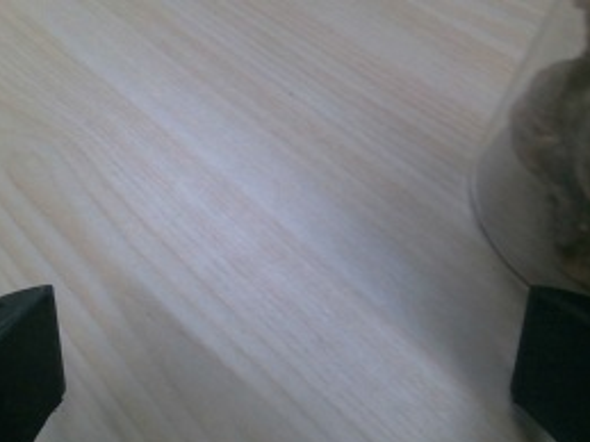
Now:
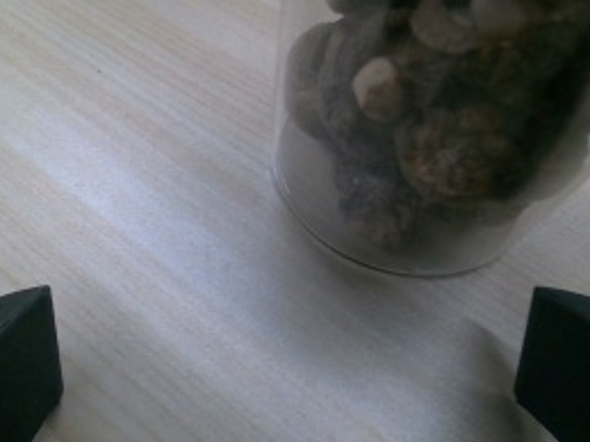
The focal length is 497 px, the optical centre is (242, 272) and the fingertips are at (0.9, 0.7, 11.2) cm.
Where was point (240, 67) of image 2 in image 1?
[433, 95]
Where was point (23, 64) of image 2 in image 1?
[218, 84]
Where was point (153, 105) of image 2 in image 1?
[347, 131]
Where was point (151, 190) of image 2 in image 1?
[346, 216]
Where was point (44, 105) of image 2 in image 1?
[239, 125]
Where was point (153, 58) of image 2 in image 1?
[345, 82]
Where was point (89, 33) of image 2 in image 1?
[281, 55]
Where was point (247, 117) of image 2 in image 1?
[443, 148]
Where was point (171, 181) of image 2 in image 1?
[366, 208]
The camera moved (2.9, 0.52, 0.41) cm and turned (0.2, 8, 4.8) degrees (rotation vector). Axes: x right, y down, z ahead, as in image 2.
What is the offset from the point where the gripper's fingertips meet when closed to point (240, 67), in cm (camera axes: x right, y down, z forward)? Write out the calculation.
In image 1: (433, 95)
Lens distortion: small
With the camera's turn undone = (433, 95) rotated by (-0.2, -8, -4.8) degrees = (342, 92)
Parallax in x = 342 - 240 = 102 px
Pixels from centre = 342 - 242 = 100 px
Depth = (focal length * move right - pixels from centre * move ahead) / parallax = (497 * 2.9 - 100 * 0.41) / 102 = (1441.3 - 41) / 102 = 1400.3 / 102 = 13.7 cm
Right of the camera = (x - centre x) * depth / focal length = (240 - 242) * 13.7 / 497 = -0.1 cm
Down from the camera = (y - centre y) * depth / focal length = (67 - 272) * 13.7 / 497 = -5.7 cm
From the fingertips = (right, down, depth) - fingertips = (-0.1, -5.7, 13.7) - (0.9, 0.7, 11.2) = (-1.0, -6.4, 2.5) cm
Between the fingers? no
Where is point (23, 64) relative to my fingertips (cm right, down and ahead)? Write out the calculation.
In image 1: (218, 84)
Lens distortion: small
With the camera's turn undone = (218, 84) rotated by (-0.2, -8, -4.8) degrees = (132, 88)
Parallax in x = 132 - 23 = 109 px
Pixels from centre = 132 - 242 = -110 px
Depth = (focal length * move right - pixels from centre * move ahead) / parallax = (497 * 2.9 - (-110) * 0.41) / 109 = (1441.3 - (-45.1)) / 109 = 1486.4 / 109 = 13.6 cm
Right of the camera = (x - centre x) * depth / focal length = (23 - 242) * 13.6 / 497 = -6.0 cm
Down from the camera = (y - centre y) * depth / focal length = (64 - 272) * 13.6 / 497 = -5.7 cm
From the fingertips = (right, down, depth) - fingertips = (-6.0, -5.7, 13.6) - (0.9, 0.7, 11.2) = (-6.9, -6.4, 2.4) cm
Between the fingers? no
